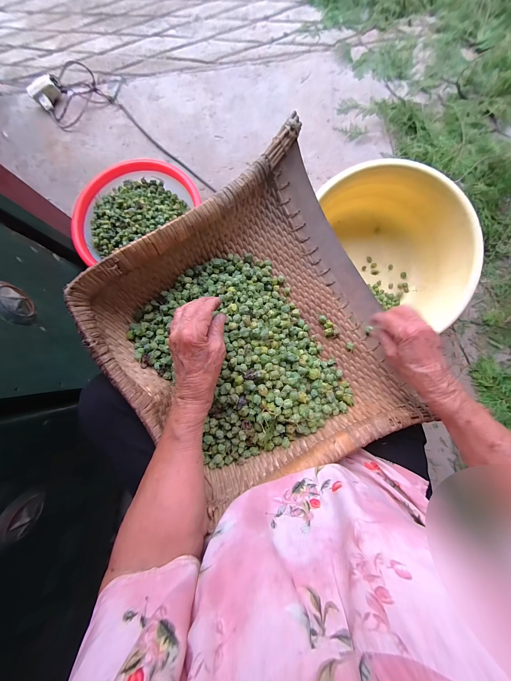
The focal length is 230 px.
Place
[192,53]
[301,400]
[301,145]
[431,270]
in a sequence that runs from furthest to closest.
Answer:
[192,53], [301,145], [431,270], [301,400]

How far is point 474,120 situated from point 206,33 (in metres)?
1.045

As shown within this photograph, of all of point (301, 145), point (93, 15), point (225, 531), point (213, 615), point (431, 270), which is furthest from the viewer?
point (93, 15)

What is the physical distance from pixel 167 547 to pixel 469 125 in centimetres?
131.6

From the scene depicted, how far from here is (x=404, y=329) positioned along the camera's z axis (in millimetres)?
308

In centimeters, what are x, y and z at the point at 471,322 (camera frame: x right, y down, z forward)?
(68.3, -5.6, 74.1)

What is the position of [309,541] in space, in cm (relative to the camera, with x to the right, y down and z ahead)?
(5.6, 20.5, 23.9)

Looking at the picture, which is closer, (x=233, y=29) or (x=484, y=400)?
(x=484, y=400)

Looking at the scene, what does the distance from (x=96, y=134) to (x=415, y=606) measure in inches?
50.62

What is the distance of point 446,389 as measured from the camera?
0.287m

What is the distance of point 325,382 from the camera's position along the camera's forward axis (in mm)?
403

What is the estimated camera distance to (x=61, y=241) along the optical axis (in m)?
0.605

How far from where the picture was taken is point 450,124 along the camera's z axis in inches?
29.96

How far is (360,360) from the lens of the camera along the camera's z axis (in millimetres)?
416

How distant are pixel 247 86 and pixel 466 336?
112.3 centimetres

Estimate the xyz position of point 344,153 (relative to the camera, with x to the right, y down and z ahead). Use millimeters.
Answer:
(301, -630, 790)

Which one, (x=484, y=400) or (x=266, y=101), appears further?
(x=266, y=101)

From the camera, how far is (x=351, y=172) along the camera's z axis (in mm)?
586

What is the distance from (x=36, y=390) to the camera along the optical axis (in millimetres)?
415

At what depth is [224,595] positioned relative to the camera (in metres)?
0.193

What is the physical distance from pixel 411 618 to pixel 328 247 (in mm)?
448

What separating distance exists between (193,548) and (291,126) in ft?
1.881

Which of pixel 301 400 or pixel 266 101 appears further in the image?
pixel 266 101
